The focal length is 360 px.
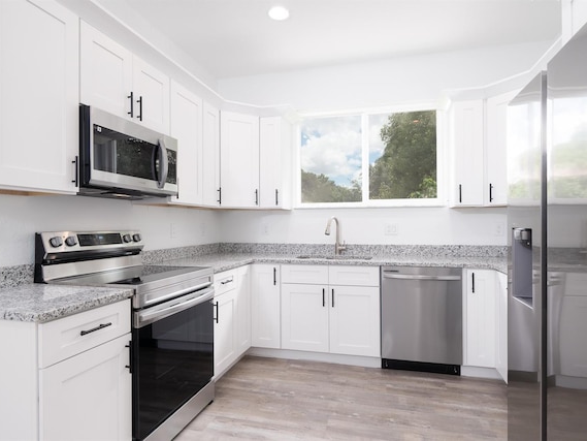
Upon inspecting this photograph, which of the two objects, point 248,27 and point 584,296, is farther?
point 248,27

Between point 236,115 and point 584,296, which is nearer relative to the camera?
point 584,296

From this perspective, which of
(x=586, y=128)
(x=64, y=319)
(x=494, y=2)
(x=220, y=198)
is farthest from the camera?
(x=220, y=198)

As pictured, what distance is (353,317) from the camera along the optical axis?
3.08m

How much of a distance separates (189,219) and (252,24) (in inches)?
70.5

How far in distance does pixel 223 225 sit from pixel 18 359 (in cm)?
276

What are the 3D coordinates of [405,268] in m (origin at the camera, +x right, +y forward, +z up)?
(0.92, 2.93, -0.39)

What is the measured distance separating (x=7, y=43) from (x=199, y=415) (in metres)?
2.20

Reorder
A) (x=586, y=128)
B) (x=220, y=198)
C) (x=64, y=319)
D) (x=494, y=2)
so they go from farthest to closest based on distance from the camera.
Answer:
1. (x=220, y=198)
2. (x=494, y=2)
3. (x=64, y=319)
4. (x=586, y=128)

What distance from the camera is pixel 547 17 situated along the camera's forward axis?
2.81 m

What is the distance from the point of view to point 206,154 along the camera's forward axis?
316 centimetres

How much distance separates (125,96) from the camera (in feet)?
7.07

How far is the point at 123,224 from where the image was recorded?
260cm

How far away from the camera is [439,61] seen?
3.42 metres

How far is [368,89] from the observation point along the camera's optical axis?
142 inches

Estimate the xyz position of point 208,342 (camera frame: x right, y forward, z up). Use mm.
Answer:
(-559, 2385, -806)

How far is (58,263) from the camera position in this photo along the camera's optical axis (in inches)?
78.7

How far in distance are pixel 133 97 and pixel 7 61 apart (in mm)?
768

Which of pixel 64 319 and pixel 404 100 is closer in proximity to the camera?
pixel 64 319

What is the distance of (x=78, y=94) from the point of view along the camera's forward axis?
1.83 m

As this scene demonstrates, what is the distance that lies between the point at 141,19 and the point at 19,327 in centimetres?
249

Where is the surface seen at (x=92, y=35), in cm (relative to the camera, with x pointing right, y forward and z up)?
(-106, 191, 98)

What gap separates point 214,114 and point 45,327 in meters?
2.44
